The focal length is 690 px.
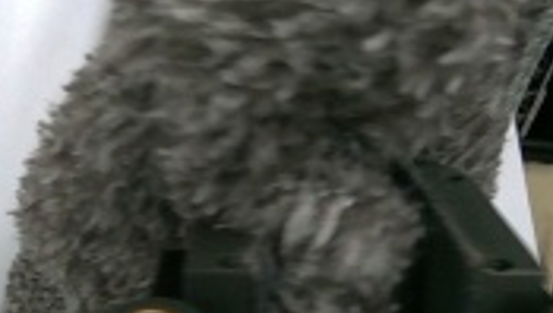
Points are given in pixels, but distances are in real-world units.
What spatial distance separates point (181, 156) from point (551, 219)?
1.038ft

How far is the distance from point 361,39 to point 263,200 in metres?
0.026

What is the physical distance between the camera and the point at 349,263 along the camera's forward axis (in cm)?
9.1

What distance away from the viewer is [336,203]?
94mm

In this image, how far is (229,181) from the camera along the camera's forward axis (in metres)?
0.094

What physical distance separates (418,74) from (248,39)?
2.5 centimetres

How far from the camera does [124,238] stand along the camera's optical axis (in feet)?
0.363

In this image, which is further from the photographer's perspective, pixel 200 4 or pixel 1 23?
pixel 1 23

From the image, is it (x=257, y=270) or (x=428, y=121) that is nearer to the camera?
(x=257, y=270)

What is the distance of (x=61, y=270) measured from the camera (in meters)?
0.125

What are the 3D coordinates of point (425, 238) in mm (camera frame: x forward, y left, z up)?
(94, -20, -11)

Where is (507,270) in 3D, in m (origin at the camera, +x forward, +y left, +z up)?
(0.080, -0.027, -0.013)

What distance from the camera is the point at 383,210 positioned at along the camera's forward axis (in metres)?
0.095

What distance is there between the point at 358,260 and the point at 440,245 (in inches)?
0.43

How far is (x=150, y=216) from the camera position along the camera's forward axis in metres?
0.106

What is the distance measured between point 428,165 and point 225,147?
1.33 inches

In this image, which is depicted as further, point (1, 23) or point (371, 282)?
point (1, 23)

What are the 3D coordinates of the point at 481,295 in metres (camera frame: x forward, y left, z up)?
(0.078, -0.024, -0.016)

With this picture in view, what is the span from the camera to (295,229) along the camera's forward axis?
0.092 meters

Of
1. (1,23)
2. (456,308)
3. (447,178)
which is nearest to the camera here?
(456,308)

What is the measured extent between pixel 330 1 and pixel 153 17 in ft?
0.081

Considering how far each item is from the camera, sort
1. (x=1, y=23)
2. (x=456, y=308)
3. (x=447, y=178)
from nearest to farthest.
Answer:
(x=456, y=308), (x=447, y=178), (x=1, y=23)

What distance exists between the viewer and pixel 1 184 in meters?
0.213
